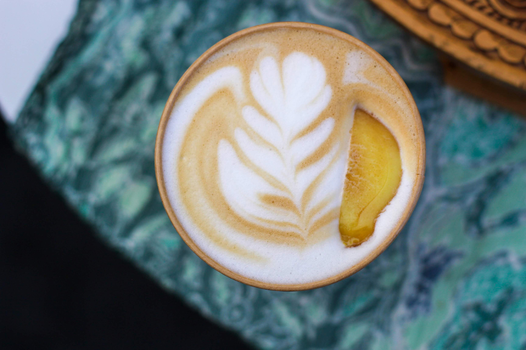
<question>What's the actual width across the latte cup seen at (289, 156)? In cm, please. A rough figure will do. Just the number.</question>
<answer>9</answer>
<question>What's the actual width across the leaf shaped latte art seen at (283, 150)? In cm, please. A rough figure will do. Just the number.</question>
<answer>4</answer>
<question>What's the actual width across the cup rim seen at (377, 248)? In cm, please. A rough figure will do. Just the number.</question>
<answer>8</answer>
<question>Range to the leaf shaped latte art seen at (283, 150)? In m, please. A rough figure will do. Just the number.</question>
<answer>0.16</answer>
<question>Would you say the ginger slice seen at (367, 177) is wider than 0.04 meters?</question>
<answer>no</answer>
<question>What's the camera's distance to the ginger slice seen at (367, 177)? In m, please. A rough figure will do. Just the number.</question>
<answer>0.16</answer>
